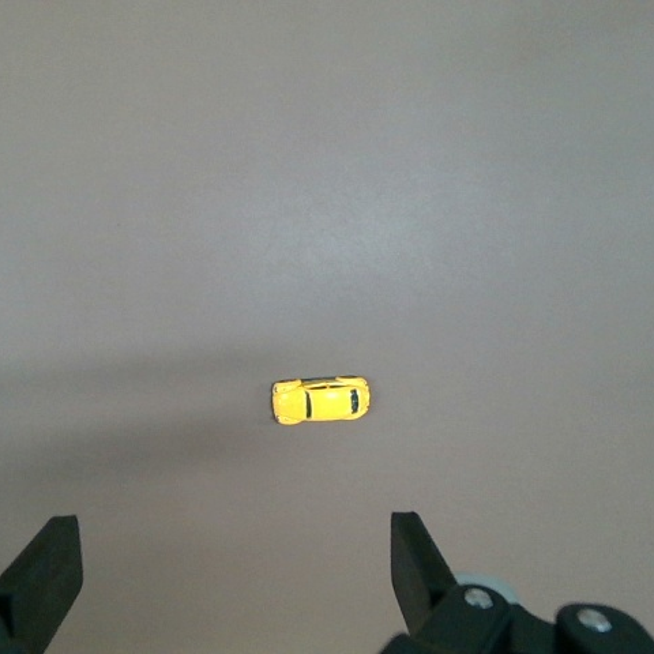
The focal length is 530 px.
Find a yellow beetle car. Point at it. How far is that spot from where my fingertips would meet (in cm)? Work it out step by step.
Where the fingertips would meet: pixel (238, 521), depth ≈ 16.4 cm
Yellow beetle car: pixel (319, 398), depth ≈ 56.5 cm
Forward = object depth - fingertip depth = 56.5 - 16.4 = 40.1 cm
Right of the fingertips ≈ 6.0 cm
Down from the fingertips ≈ 1.4 cm
Total distance = √(forward² + right² + down²) = √(40.1² + 6.0² + 1.4²) = 40.6 cm
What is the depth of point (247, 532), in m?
0.608
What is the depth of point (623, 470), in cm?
60.0
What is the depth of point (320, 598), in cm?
61.4
